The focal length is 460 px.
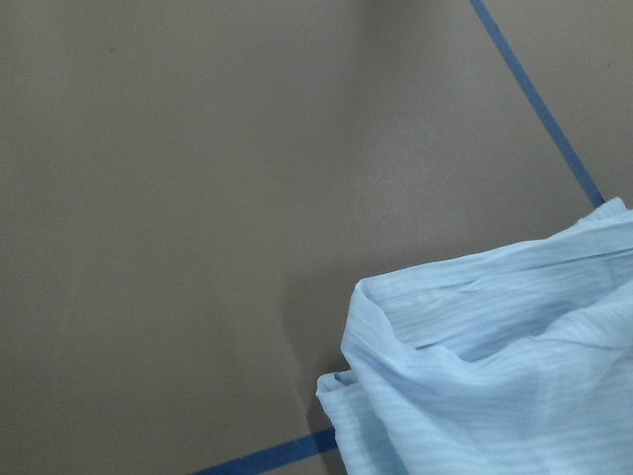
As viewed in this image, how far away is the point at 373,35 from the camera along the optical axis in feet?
1.130

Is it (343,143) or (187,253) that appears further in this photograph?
(343,143)

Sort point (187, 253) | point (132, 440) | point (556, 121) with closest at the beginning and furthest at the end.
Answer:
point (132, 440)
point (187, 253)
point (556, 121)

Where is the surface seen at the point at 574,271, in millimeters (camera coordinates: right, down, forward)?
(153, 19, 274)

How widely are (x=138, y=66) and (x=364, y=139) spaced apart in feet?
0.542

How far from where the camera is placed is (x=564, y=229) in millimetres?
289

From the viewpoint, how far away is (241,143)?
30.3 cm

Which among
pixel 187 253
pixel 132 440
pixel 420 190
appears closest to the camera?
pixel 132 440

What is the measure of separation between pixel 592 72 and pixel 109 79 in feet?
1.157

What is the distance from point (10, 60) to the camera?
1.034 ft

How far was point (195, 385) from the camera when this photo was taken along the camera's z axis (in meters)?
0.246

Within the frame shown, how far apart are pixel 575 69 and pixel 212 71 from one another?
0.270m

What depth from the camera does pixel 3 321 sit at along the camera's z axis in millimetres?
250

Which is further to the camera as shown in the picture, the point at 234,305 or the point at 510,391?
the point at 234,305

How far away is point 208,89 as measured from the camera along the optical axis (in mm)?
317

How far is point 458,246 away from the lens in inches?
11.20

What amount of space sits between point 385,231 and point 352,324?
65mm

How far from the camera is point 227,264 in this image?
0.891ft

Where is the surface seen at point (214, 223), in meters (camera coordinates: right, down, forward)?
(-0.063, -0.010, 0.281)

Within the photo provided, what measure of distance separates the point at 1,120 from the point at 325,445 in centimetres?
28.6

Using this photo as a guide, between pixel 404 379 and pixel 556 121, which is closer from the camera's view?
pixel 404 379

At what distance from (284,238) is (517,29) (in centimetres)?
25.3

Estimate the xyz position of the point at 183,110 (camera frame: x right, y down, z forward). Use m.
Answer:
(-0.090, -0.087, 0.310)
